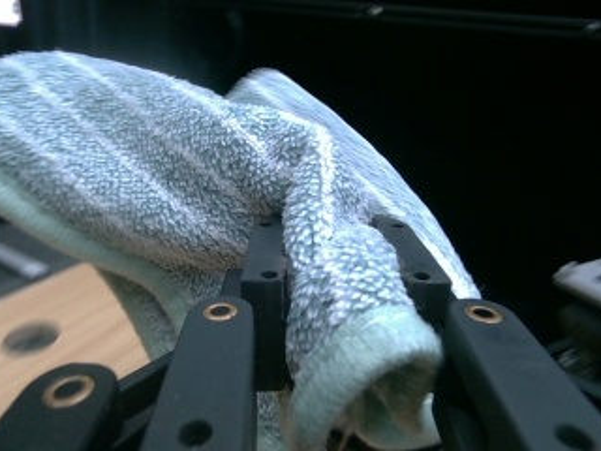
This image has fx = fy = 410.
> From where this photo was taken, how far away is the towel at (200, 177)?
10.7 cm
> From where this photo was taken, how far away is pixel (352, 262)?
7.7 cm
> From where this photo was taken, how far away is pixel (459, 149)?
102.2 cm
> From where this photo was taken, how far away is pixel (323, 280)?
7.5 cm
